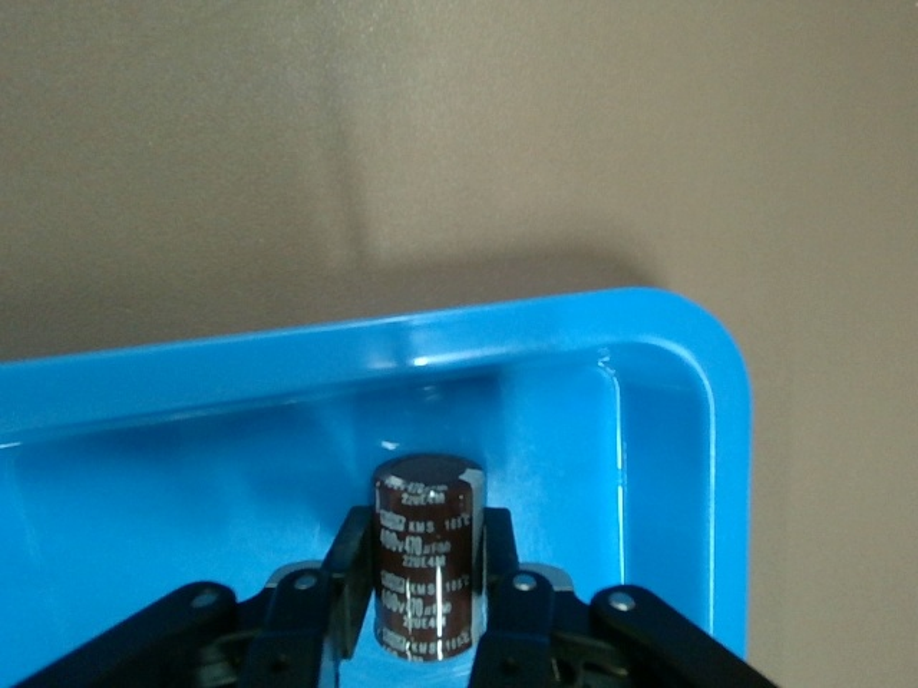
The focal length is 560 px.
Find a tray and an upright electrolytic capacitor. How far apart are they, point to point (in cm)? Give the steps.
Tray: at (674, 373), depth ≈ 14.9 cm
Upright electrolytic capacitor: at (425, 552), depth ≈ 13.4 cm
Difference in the image plane ≈ 7.8 cm
Depth difference = 14.9 - 13.4 = 1.5 cm
Straight-line distance = sqrt(difference in the image plane^2 + depth difference^2) = sqrt(7.8^2 + 1.5^2) = 7.9 cm
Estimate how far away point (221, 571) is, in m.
0.15
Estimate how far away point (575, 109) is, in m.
0.15
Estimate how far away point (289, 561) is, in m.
0.16
